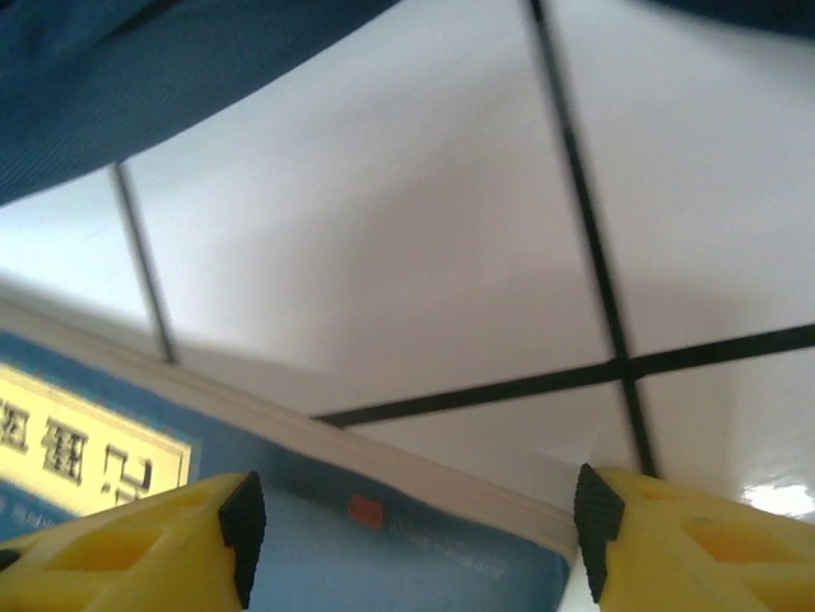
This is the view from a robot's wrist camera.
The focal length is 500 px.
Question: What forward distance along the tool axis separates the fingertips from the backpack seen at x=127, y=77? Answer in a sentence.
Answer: The fingertips would come level with the backpack seen at x=127, y=77 after a forward move of 3.7 centimetres.

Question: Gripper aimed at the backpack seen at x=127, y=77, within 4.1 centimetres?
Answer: no

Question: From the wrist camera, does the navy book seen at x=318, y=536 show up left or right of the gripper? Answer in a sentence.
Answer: To line up with the navy book seen at x=318, y=536, the gripper must shift left.

